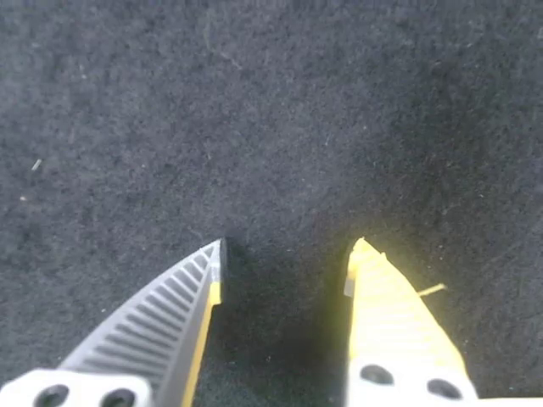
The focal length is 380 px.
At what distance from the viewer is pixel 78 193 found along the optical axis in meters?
0.118

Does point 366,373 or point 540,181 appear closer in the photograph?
point 366,373

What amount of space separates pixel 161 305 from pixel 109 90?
0.211 ft

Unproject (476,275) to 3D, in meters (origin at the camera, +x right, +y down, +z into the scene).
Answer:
(0.076, 0.027, 0.138)

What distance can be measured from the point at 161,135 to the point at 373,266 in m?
0.073

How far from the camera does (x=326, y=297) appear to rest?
0.133m

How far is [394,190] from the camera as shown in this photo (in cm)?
12.8

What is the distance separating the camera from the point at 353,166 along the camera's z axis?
12.4 centimetres

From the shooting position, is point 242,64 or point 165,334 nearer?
point 165,334

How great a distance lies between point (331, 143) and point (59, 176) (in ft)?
0.275

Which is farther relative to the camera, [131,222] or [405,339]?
[131,222]

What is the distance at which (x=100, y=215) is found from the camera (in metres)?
0.120

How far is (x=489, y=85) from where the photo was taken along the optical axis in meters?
0.123

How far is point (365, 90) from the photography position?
0.391ft

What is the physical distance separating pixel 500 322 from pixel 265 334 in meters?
0.088

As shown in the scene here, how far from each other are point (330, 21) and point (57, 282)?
0.383 feet

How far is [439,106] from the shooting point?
0.123 meters

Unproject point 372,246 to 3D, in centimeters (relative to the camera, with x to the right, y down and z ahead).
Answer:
(3.7, 1.6, 13.0)

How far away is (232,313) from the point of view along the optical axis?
0.132 m

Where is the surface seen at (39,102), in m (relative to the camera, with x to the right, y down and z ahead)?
(-0.064, -0.028, 0.112)

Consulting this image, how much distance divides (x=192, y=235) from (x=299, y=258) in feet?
0.119
